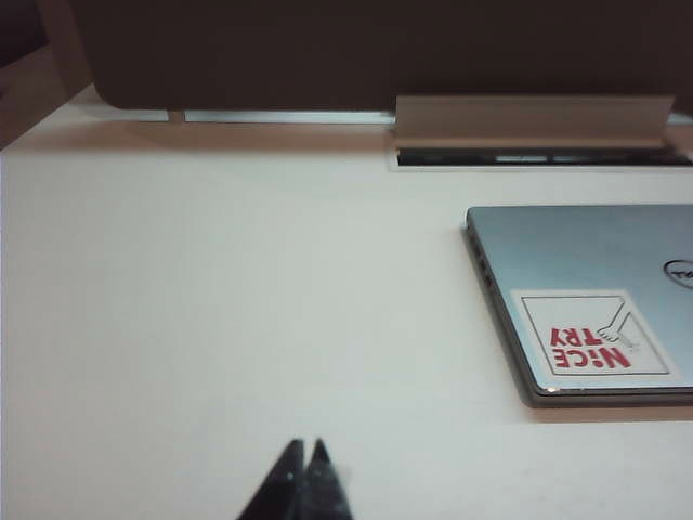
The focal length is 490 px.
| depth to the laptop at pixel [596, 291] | 38.4 cm |
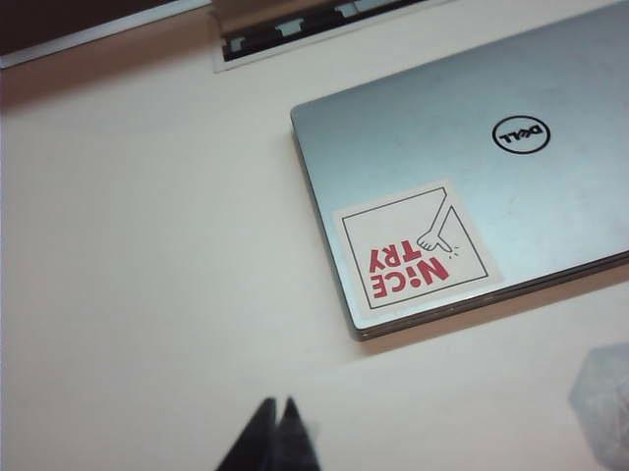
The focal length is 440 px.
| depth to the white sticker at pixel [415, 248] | 29.7 cm |
